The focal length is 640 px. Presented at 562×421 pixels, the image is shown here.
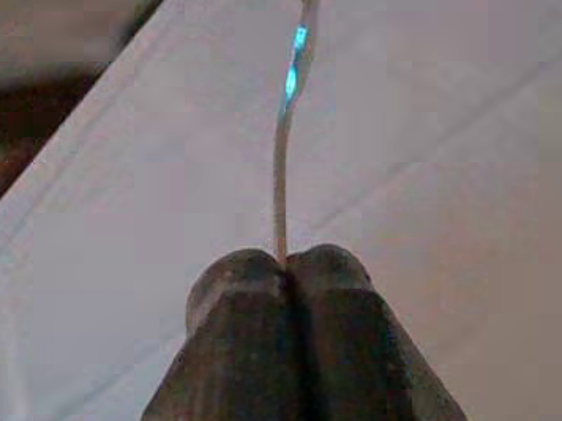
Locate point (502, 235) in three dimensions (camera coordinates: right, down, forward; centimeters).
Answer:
(6.9, 0.8, 20.4)

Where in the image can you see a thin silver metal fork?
[302, 52]

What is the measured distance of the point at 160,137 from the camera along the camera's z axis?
30.9 cm

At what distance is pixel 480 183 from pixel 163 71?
0.21m

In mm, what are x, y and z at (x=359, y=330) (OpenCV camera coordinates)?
(9, 13, 71)

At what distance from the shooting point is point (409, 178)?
0.776 feet

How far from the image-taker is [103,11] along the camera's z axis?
1.600 feet

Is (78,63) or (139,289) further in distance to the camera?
(78,63)

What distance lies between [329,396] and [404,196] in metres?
0.17

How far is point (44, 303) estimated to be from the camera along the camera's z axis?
0.762 ft

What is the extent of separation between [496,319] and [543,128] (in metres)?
0.09

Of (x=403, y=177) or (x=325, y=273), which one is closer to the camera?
(x=325, y=273)

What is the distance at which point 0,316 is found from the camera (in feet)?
0.77

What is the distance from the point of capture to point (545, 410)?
0.514ft

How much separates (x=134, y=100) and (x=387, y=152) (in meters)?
0.16

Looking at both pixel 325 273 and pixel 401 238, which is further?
pixel 401 238

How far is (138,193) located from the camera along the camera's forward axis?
0.28 metres

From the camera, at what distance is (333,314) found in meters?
0.07
